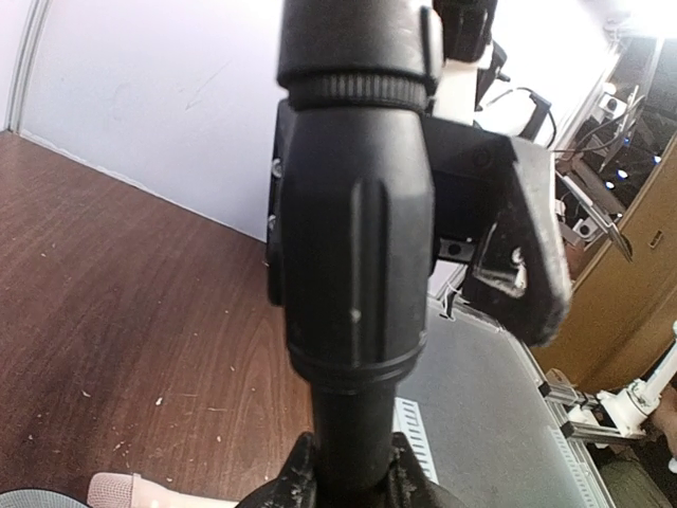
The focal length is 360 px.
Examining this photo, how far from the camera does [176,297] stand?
0.394 meters

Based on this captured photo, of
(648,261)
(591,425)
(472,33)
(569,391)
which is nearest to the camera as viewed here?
(472,33)

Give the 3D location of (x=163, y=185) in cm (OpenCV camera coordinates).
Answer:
(-34.6, -14.8, 59.8)

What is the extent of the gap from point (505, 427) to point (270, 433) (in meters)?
0.394

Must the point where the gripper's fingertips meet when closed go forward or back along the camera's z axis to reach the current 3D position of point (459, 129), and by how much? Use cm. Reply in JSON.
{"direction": "forward", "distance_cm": 2.6}

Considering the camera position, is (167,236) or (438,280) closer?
(167,236)

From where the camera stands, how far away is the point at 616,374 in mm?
2021

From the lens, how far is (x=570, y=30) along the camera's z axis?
0.494 metres

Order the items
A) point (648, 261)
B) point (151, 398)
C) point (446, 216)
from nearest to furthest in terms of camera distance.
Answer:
point (446, 216) < point (151, 398) < point (648, 261)

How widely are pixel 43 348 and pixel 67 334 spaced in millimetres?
30

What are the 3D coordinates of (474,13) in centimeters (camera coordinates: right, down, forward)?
(4.4, -8.6, 9.6)

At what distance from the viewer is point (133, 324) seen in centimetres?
32.8

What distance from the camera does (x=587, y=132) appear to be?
582 millimetres

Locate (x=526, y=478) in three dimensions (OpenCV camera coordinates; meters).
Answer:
(0.263, 0.316, 0.415)

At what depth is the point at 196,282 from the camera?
435 mm

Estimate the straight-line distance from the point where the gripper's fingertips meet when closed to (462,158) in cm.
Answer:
10.6

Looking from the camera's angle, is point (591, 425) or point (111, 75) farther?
point (591, 425)

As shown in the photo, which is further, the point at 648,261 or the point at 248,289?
the point at 648,261

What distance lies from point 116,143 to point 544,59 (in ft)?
2.694

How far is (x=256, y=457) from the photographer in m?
0.285

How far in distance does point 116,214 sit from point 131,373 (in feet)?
0.916

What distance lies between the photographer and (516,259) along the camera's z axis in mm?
124

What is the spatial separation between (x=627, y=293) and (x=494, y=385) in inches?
95.02

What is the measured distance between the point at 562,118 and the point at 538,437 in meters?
0.609

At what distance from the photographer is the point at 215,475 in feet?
0.819

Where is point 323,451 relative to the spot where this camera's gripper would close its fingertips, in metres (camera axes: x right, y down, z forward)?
(-0.006, -0.016, -0.029)

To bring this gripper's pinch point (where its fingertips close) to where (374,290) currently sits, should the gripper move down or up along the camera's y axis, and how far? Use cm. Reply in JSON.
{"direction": "up", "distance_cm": 5.0}
